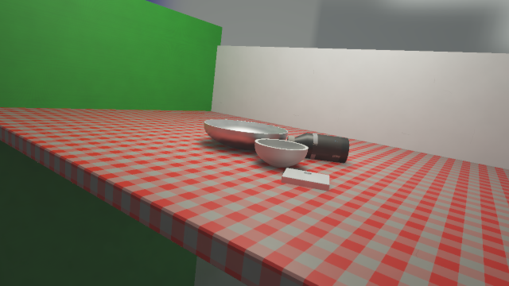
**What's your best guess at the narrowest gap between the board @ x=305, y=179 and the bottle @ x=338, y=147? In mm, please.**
123

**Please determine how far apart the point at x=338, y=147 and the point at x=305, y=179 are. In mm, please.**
195

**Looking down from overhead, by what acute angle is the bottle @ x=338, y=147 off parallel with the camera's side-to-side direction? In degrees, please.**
3

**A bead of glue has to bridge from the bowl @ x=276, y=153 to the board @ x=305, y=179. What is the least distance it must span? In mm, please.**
16

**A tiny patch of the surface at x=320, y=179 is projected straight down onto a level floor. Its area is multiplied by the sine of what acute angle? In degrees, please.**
88

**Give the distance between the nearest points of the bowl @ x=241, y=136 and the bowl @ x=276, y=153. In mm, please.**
6

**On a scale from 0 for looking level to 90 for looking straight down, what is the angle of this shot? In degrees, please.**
10

